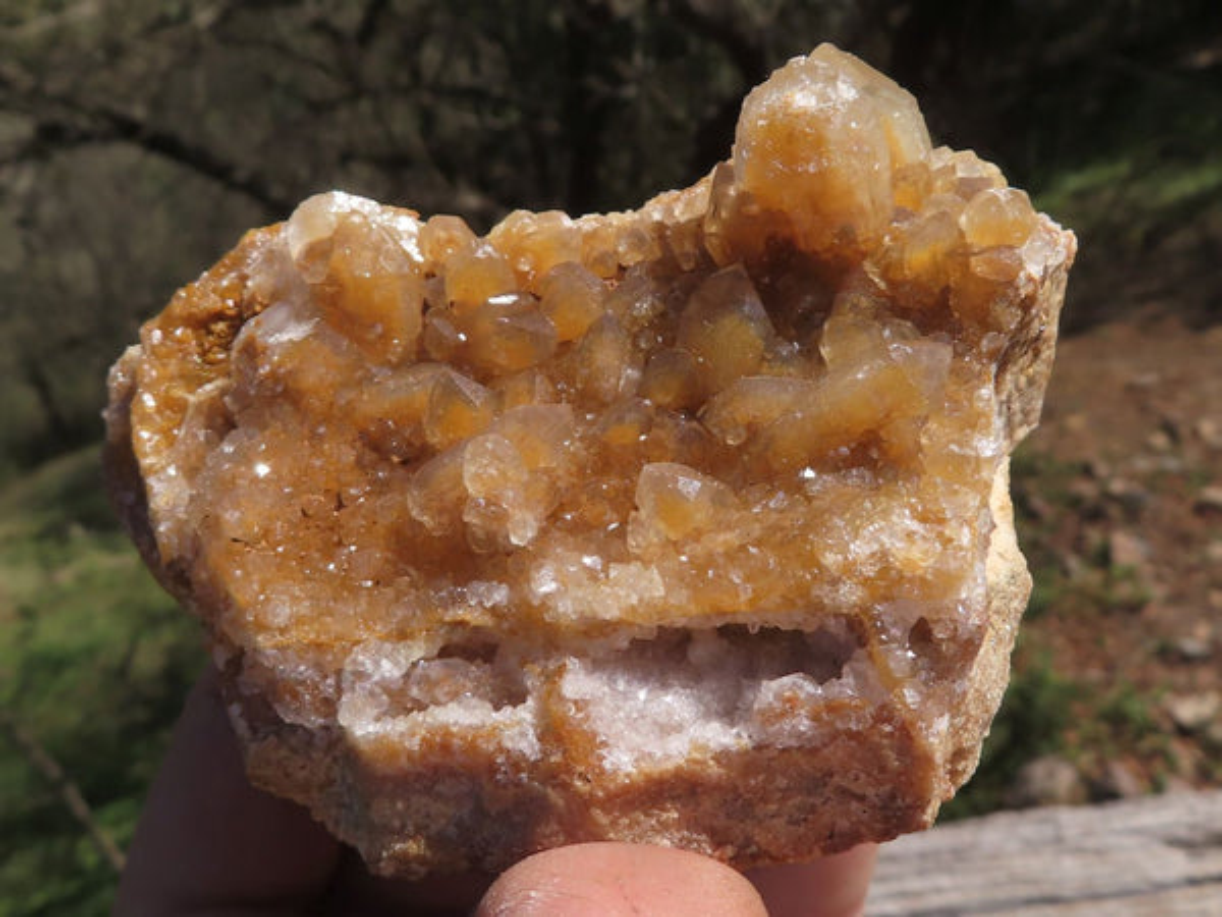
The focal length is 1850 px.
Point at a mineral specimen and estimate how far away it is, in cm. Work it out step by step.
Position in the image: (614, 494)
Edge pixels: (174, 591), (1037, 396)
Span in the image = sqrt((1037 - 174)^2 + (591 - 396)^2) = 885 px
Physical span ≈ 6.5 cm
Distance from the camera = focal length * physical span / span in the image = 1850 * 6.5 / 885 = 13.6 cm
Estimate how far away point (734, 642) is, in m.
0.14
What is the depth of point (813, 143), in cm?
13.5
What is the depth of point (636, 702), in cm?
13.4
